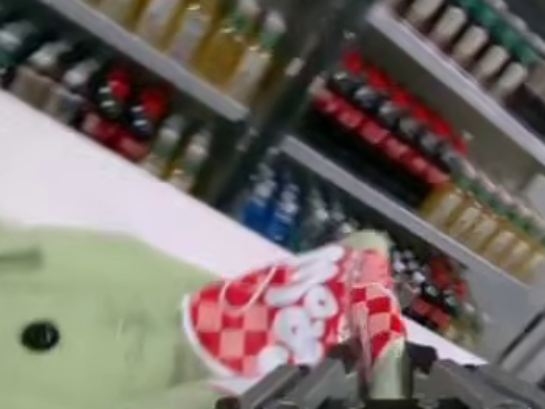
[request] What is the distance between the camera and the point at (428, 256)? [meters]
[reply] 1.577 m.
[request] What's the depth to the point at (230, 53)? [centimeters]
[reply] 119.9 cm.
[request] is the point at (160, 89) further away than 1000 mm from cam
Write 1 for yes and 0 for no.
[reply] 1
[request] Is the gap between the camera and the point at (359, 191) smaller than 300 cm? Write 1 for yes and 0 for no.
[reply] 1
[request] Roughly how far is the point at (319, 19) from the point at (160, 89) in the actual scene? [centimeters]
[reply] 47.3 cm.
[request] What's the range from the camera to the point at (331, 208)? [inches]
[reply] 57.5 in.
